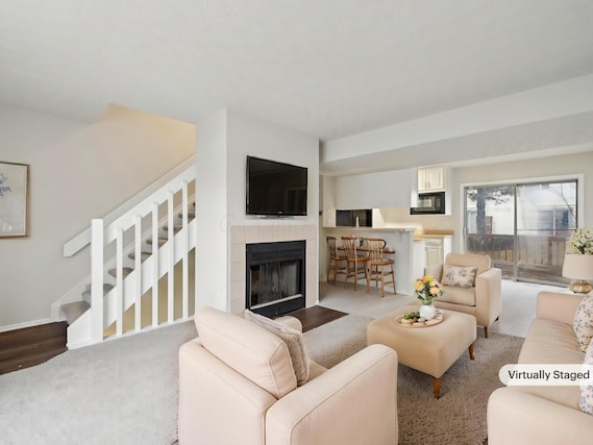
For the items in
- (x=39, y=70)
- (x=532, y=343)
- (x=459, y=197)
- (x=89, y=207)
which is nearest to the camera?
(x=532, y=343)

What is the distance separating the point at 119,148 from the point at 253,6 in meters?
3.25

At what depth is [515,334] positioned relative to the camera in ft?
10.8

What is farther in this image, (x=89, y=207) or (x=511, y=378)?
(x=89, y=207)

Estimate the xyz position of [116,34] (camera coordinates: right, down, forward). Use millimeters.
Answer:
(-1235, -1282, 2016)

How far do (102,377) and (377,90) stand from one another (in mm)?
3438

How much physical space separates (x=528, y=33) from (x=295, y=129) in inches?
101

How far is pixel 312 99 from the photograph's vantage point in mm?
3159

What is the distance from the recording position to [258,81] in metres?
2.74

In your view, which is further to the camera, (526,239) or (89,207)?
(526,239)

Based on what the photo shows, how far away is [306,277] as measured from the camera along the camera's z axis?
14.1 feet

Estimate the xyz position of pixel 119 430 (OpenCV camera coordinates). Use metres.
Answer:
(-1.02, 1.20, 1.69)

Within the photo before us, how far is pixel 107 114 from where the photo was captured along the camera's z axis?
4013 millimetres

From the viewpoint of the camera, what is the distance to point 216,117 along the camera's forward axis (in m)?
3.50

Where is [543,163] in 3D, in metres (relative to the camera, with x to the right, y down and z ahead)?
(4.57, -1.10, 5.76)

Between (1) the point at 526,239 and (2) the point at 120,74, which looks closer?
(2) the point at 120,74

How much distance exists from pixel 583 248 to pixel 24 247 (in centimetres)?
648

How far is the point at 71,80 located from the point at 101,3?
4.22ft

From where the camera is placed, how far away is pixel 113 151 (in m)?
4.08

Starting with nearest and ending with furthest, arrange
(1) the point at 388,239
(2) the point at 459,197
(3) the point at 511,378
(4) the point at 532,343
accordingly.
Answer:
(3) the point at 511,378
(4) the point at 532,343
(1) the point at 388,239
(2) the point at 459,197

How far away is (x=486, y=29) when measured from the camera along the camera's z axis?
205 cm

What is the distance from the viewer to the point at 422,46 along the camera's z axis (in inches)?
88.3

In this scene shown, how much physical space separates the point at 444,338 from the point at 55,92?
13.4ft
